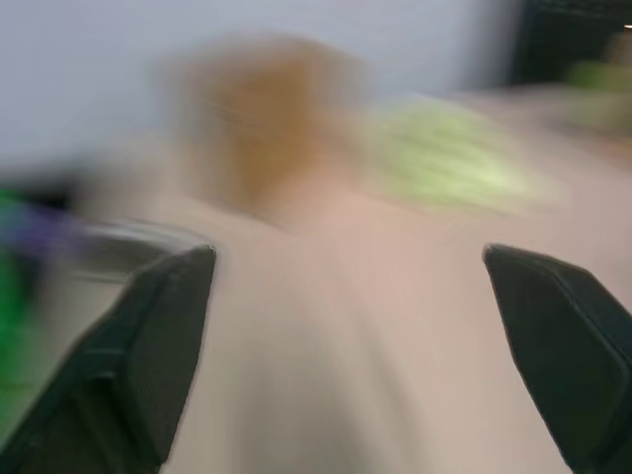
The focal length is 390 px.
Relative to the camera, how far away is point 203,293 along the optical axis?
0.300ft

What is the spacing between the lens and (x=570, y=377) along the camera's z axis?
6.7 cm

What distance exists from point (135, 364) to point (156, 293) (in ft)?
0.04

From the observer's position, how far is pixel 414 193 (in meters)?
0.36

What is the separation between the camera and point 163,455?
6.8 cm

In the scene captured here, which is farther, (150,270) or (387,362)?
(387,362)

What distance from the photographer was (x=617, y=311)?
64 millimetres

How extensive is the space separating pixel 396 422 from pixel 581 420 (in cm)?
15.9

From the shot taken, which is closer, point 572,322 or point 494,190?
point 572,322

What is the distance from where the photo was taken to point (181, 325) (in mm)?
77

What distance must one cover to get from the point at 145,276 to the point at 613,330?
81mm

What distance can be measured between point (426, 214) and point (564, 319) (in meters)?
0.29

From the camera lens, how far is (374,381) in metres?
0.23

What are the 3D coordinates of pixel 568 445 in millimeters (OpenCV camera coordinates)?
(45, 37, 68)

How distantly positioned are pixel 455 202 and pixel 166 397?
34.1 cm

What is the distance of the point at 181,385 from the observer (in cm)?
7.6

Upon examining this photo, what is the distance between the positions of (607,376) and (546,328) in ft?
0.05

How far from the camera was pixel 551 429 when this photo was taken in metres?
0.07

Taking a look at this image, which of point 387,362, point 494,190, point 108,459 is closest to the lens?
point 108,459

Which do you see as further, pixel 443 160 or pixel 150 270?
pixel 443 160

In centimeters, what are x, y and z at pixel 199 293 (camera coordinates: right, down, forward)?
(-2.6, 1.3, 8.8)

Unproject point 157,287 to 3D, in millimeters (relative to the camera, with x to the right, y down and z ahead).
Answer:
(-29, 9, 70)

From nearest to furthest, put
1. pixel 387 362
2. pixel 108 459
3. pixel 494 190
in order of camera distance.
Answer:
pixel 108 459 < pixel 387 362 < pixel 494 190
